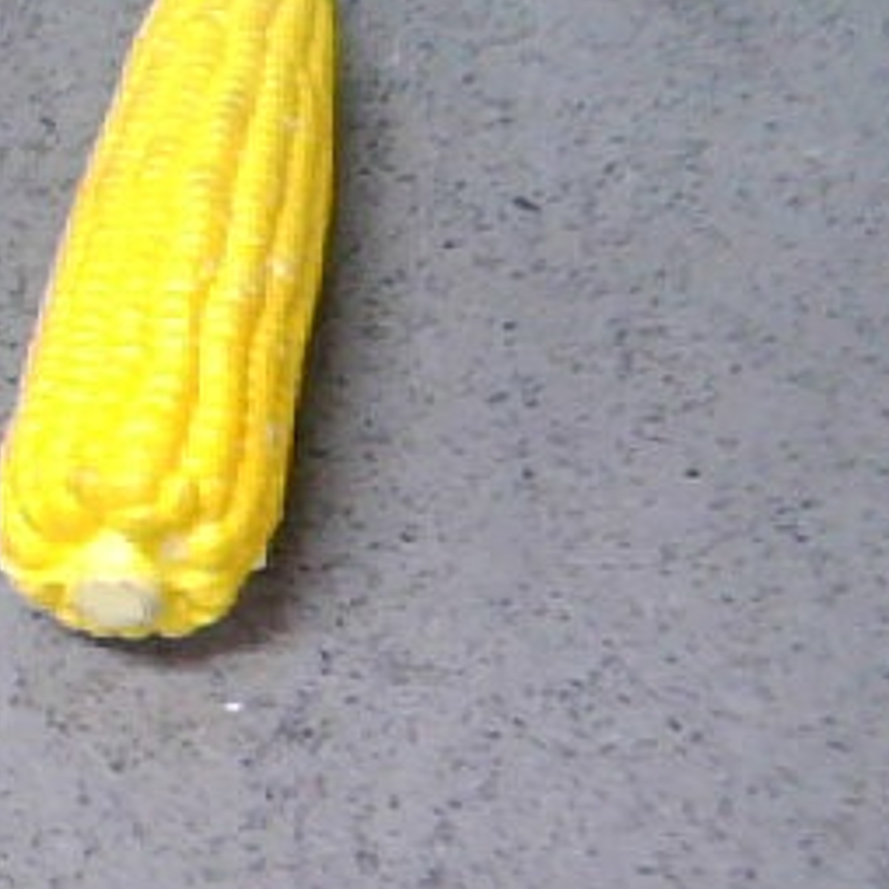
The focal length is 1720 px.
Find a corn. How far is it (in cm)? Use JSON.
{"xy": [152, 432], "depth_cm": 27.5}
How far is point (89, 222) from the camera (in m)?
0.308
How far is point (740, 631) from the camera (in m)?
0.307
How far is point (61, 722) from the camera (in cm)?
30.4
